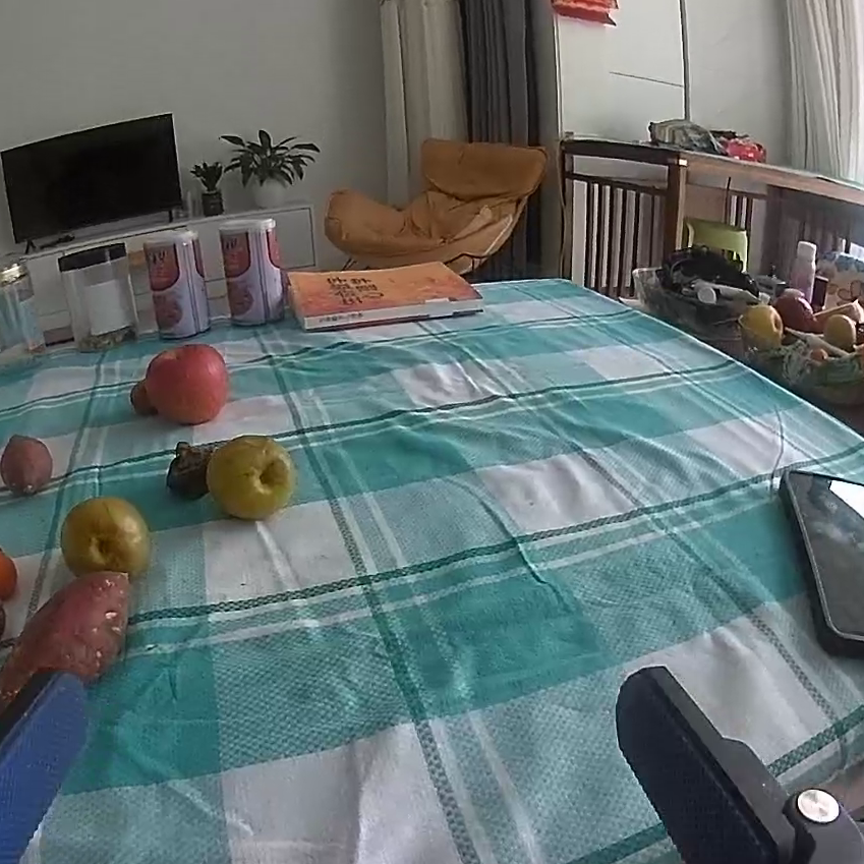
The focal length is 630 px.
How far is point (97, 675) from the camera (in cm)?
25.2
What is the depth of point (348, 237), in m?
2.028
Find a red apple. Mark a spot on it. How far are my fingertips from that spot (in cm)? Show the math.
Where the fingertips would meet: at (354, 663), depth ≈ 12.9 cm
Red apple: at (183, 381), depth ≈ 45.9 cm
Forward = object depth - fingertip depth = 45.9 - 12.9 = 33.0 cm
Right of the fingertips ≈ -12.6 cm
Down from the fingertips ≈ -12.0 cm
Distance = sqrt(forward^2 + right^2 + down^2) = sqrt(33.0^2 + (-12.6)^2 + (-12.0)^2) = 37.3 cm
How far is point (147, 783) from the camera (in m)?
0.213
